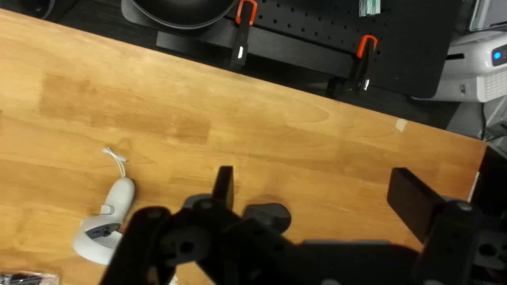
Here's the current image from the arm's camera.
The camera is 53.2 cm above the table.
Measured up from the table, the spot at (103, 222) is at 4.9 cm.
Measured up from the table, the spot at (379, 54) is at 4.1 cm.
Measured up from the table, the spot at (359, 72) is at 5.5 cm.
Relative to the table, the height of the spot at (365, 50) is 5.5 cm.
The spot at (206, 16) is 7.6 cm above the table.
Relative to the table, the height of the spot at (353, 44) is 4.3 cm.
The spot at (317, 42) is 4.2 cm above the table.
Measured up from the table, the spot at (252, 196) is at 0.0 cm.
